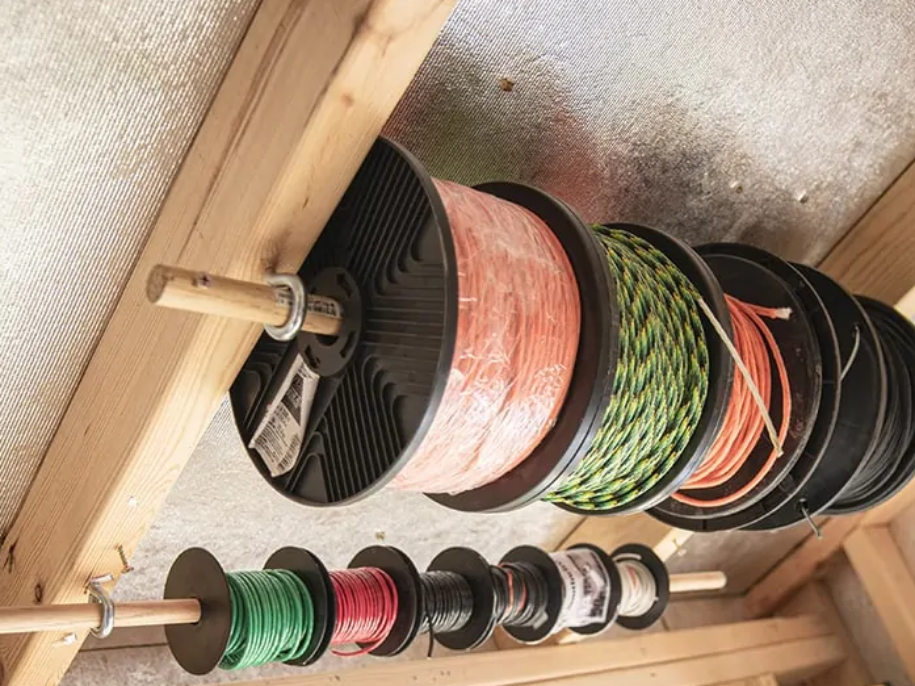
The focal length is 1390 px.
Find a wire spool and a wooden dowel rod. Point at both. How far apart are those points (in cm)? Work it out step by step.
Wire spool: at (432, 338), depth ≈ 67.9 cm
Wooden dowel rod: at (33, 619), depth ≈ 75.5 cm
Difference across the image ≈ 26.5 cm
Depth difference = 75.5 - 67.9 = 7.6 cm
Distance = √(difference across the image² + depth difference²) = √(26.5² + 7.6²) = 27.6 cm
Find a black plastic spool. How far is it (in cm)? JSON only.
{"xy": [370, 339], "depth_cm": 70.6}
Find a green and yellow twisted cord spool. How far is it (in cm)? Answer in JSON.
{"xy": [643, 380], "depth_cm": 76.8}
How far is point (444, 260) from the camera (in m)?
0.667
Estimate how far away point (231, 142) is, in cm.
69.5
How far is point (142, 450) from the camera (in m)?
0.755
